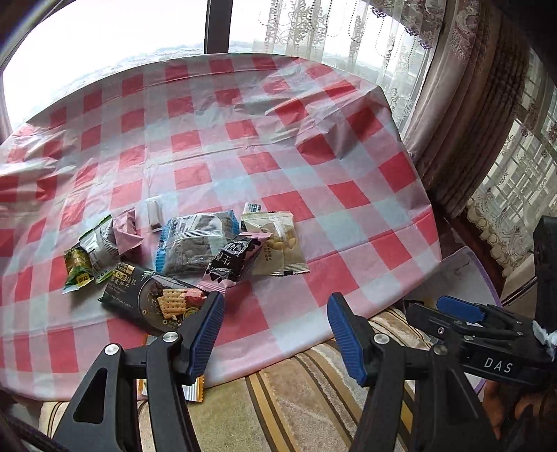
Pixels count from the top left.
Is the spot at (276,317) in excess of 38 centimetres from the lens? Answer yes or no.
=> no
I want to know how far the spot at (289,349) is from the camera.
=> 18.1 centimetres
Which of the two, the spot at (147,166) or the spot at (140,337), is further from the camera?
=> the spot at (147,166)
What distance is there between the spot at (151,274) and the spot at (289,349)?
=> 15.5 centimetres
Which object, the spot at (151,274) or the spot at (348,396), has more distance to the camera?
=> the spot at (151,274)
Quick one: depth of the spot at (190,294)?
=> 18.7 centimetres
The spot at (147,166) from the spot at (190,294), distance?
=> 26.4 centimetres
